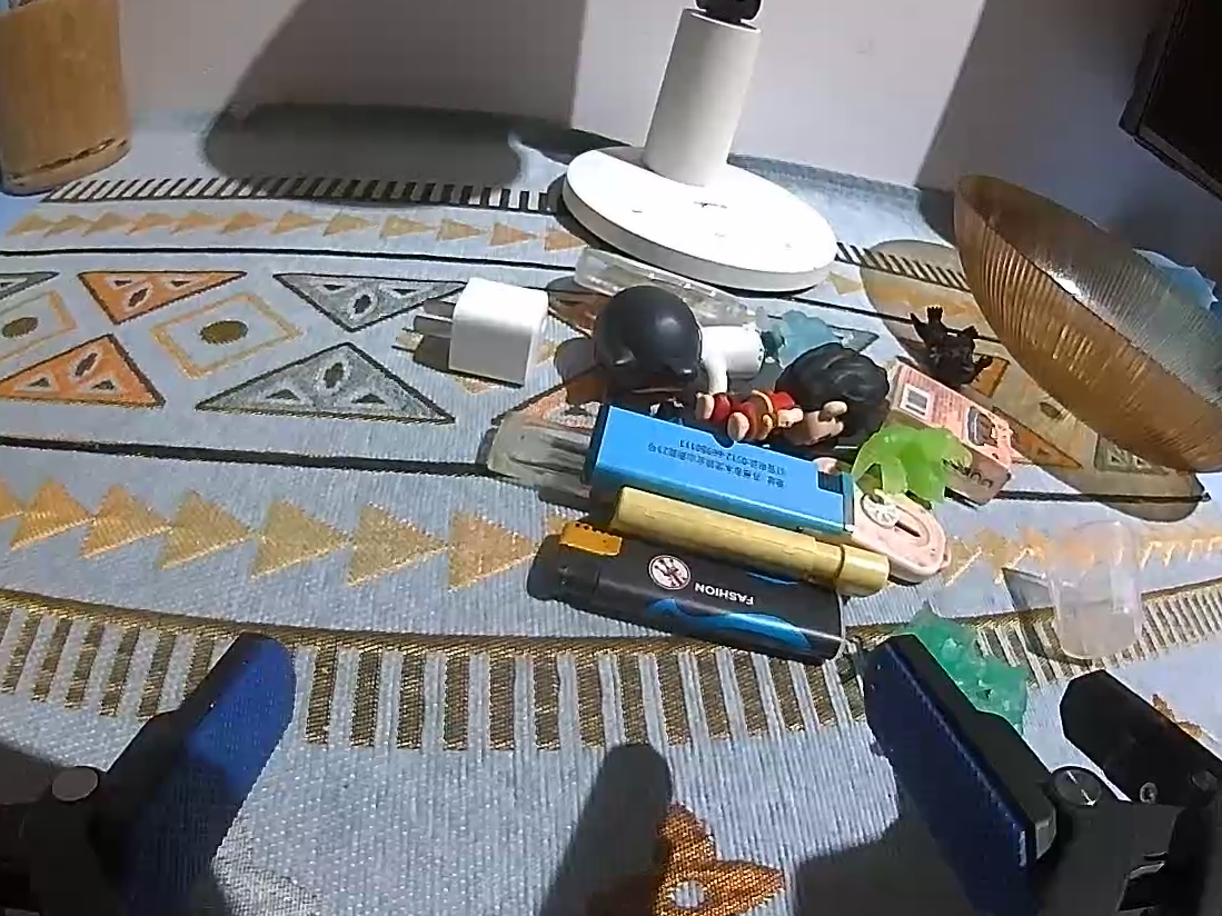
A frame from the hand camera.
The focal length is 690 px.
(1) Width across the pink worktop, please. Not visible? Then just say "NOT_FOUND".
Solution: NOT_FOUND
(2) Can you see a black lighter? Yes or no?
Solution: yes
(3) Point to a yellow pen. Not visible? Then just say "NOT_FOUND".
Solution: column 749, row 537
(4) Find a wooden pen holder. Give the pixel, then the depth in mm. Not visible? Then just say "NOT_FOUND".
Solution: column 55, row 85, 269mm
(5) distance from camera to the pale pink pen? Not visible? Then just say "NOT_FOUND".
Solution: NOT_FOUND
